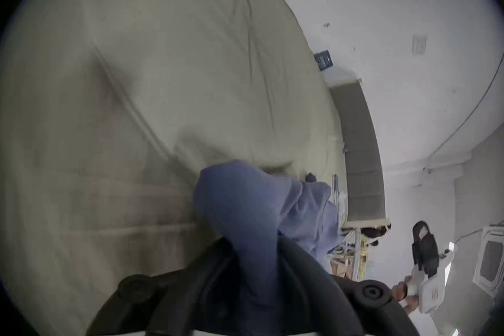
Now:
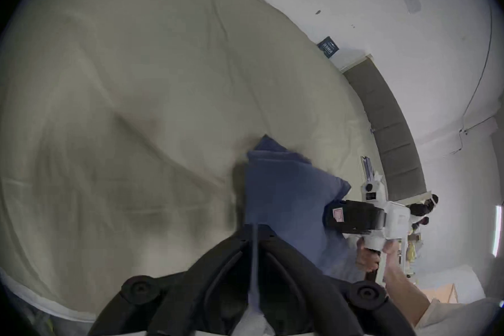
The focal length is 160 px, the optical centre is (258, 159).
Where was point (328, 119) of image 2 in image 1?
[315, 131]
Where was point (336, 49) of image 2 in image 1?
[331, 65]
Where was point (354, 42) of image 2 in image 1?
[350, 64]
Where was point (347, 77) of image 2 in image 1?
[332, 95]
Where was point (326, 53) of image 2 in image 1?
[320, 65]
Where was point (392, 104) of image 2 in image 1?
[369, 130]
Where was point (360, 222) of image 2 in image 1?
moved
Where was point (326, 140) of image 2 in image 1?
[312, 151]
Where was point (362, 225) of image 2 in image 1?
moved
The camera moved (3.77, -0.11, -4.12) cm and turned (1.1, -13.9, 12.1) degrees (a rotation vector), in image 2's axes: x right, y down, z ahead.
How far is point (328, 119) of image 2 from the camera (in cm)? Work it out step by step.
In image 1: (315, 131)
Lens distortion: too large to triangulate
Estimated depth ≈ 41.2 cm
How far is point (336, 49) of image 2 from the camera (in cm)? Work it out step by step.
In image 1: (331, 65)
Lens distortion: too large to triangulate
Estimated depth ≈ 100.1 cm
